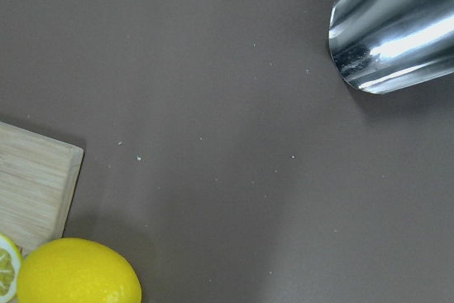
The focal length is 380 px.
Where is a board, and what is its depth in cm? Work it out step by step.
Position in the image: (35, 166)
Endpoints: (11, 238), (38, 135)
Size in the image = √((38 − 11)² + (238 − 135)²) = 106 px
Actual size ≈ 8.2 cm
Depth = focal length × actual size / size in the image = 380 × 8.2 / 106 = 29.4 cm
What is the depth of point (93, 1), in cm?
30.2
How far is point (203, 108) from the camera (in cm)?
29.0
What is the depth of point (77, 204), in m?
0.304
